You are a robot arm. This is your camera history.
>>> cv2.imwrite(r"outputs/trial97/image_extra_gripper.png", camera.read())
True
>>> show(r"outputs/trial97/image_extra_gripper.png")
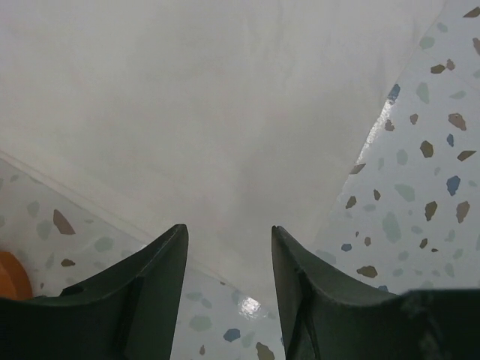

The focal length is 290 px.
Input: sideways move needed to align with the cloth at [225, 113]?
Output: From here, 0.8 cm left.
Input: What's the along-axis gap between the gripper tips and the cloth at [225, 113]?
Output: Roughly 14.2 cm ahead of the tips.
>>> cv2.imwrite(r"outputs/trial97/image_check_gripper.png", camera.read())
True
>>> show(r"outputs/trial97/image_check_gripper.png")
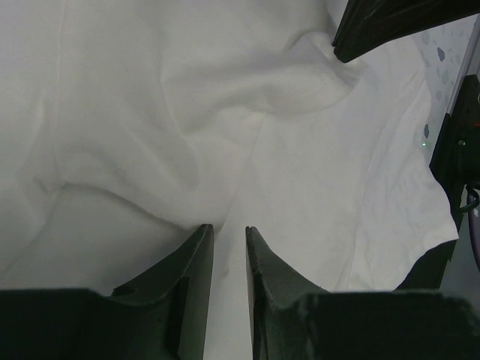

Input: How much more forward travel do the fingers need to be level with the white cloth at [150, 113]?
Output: Estimated 3.5 cm.
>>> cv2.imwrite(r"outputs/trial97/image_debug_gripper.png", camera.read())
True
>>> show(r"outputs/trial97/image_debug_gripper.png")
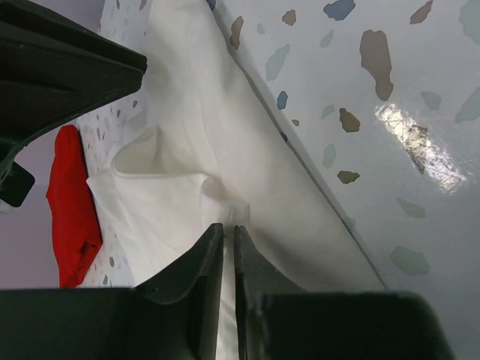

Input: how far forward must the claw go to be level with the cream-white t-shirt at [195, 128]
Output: 7.2 cm ahead.
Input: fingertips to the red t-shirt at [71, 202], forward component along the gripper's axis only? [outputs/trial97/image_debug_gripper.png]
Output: 17.5 cm.
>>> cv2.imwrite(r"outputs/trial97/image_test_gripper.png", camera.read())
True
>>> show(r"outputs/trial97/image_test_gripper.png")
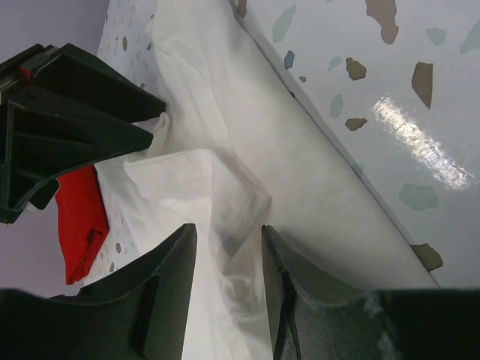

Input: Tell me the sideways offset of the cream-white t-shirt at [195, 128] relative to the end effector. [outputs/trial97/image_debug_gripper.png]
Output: For the cream-white t-shirt at [195, 128]: 2.3 cm left.
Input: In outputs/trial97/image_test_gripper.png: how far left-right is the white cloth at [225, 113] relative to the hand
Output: 0.3 cm left or so.
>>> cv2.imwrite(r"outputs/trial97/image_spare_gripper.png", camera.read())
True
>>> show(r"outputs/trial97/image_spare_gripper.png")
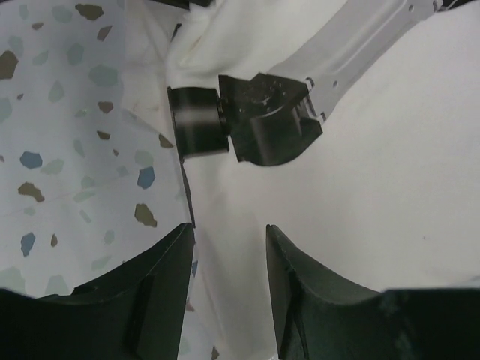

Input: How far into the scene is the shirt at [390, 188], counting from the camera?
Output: It's 17.3 cm away.
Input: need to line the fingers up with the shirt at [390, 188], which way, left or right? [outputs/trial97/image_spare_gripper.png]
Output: It's right for the shirt at [390, 188].
